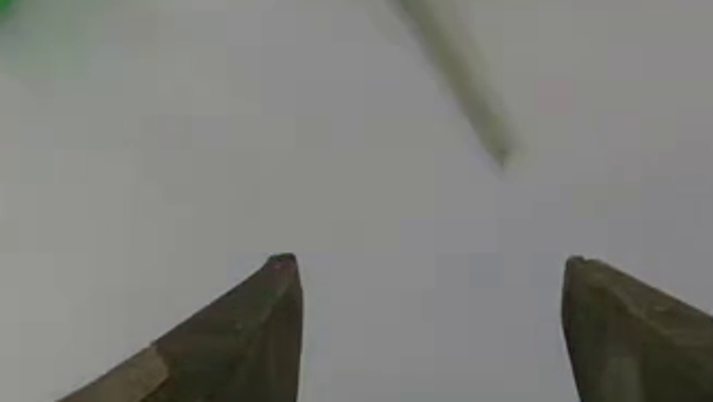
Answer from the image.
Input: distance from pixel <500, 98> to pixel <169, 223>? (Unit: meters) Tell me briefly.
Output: About 0.14 m.
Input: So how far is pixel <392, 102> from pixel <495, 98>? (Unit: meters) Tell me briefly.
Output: Somewhere around 0.04 m.
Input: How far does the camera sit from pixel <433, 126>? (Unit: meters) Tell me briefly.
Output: 0.27 m from the camera.
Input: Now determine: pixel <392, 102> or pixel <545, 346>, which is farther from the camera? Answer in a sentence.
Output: It's pixel <392, 102>.
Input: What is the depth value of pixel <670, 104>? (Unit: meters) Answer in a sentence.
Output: I'd say 0.26 m.
